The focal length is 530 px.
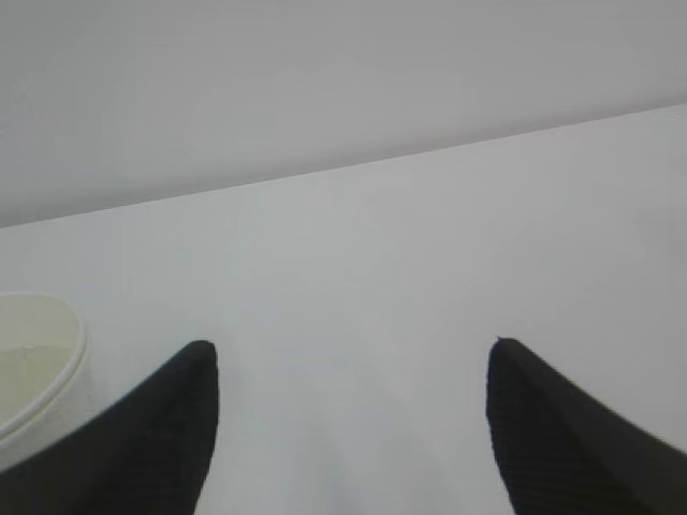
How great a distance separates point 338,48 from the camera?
0.43 meters

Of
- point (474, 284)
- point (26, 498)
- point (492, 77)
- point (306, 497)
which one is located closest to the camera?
point (26, 498)

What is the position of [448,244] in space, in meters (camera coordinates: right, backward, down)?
(0.075, -0.378, 0.003)

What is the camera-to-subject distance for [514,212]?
41.1cm

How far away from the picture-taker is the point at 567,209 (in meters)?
0.41

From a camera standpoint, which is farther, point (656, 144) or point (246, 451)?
point (656, 144)

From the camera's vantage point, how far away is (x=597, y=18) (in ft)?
1.63

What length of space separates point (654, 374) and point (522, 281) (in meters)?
0.09

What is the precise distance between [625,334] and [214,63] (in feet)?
1.10

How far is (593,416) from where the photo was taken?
8.2cm

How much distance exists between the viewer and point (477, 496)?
8.78 inches

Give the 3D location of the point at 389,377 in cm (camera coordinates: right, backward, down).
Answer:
(2.4, -27.9, 7.2)

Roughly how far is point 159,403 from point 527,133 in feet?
1.69

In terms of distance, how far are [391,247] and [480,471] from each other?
175mm

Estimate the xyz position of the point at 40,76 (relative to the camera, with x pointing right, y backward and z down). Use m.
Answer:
(-0.212, -0.372, -0.114)

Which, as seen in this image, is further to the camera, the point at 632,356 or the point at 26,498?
the point at 632,356

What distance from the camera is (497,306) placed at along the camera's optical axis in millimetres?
321

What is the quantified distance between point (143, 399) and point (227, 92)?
371 millimetres

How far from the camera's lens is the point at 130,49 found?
38.1 centimetres

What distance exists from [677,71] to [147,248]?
0.57m

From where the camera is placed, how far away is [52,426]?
16.3 cm

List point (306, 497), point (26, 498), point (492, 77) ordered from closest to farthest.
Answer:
1. point (26, 498)
2. point (306, 497)
3. point (492, 77)
